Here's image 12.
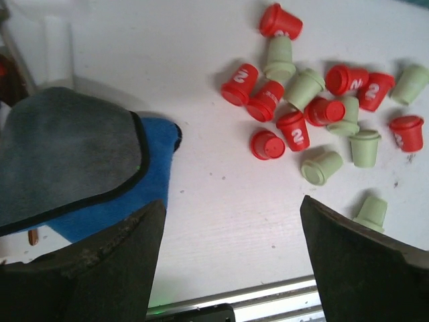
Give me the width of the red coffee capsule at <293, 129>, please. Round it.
1 in
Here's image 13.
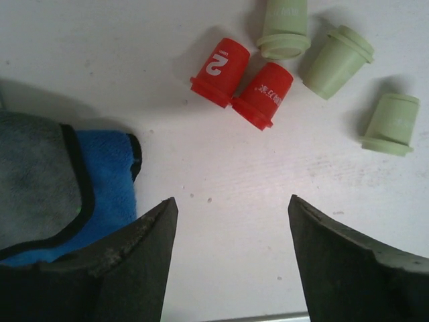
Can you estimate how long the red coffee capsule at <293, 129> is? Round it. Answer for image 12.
2 in
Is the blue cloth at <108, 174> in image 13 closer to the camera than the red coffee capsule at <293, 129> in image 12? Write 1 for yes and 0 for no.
1
